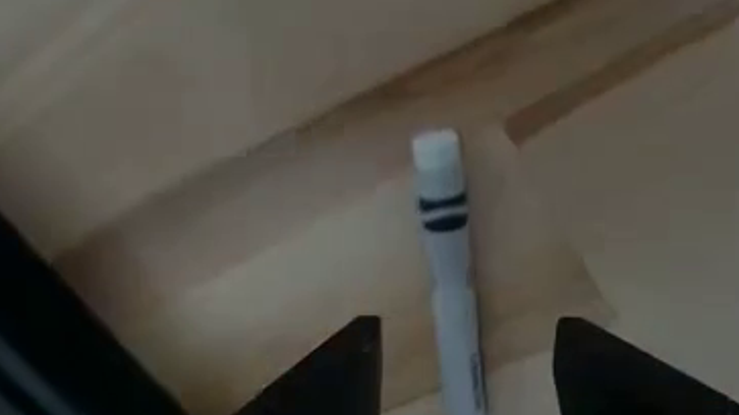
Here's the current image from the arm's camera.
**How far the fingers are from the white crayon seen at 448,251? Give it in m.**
0.023 meters

